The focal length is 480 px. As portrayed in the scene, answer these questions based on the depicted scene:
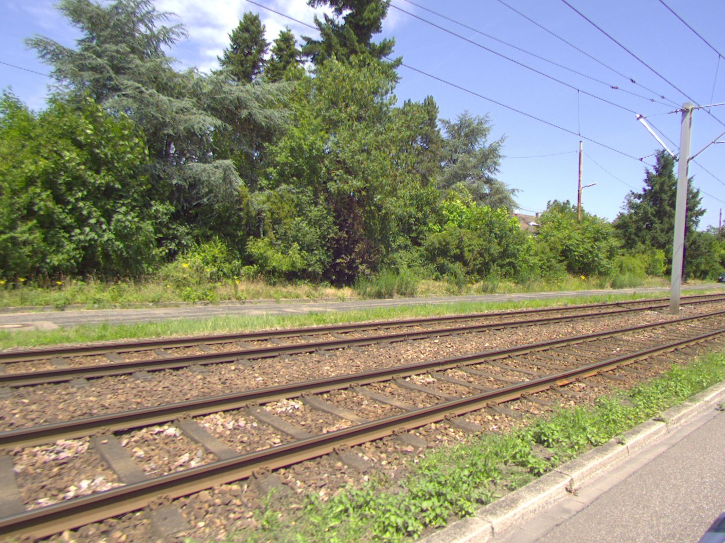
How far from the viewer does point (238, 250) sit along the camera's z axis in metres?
19.5

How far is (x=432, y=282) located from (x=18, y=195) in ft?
57.7

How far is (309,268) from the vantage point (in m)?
19.8

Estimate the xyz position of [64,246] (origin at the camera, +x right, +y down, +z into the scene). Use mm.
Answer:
(-8789, -694, 14072)

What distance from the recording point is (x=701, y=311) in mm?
18849

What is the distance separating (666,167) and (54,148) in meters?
62.7

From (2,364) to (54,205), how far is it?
8.99 meters

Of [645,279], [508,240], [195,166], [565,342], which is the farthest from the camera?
[645,279]

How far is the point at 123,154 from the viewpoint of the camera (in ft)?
47.5

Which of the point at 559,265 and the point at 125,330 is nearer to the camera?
the point at 125,330

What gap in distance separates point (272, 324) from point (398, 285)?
12.5 meters

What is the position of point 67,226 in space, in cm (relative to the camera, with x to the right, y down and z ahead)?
(-895, -133, 1448)

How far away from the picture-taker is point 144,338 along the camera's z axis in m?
8.49

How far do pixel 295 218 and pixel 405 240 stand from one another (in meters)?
12.7

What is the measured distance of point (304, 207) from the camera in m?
20.2

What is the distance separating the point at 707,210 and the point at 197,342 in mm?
64638

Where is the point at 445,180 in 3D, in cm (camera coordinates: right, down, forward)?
(841, -884, 4908)

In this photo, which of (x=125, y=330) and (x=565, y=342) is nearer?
(x=125, y=330)

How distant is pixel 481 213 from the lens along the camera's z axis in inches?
1176

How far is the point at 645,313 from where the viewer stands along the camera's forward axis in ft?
55.1

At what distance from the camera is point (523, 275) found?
30235 mm

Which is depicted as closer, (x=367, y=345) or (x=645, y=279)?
(x=367, y=345)

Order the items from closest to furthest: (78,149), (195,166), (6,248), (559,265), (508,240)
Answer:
(6,248) < (78,149) < (195,166) < (508,240) < (559,265)
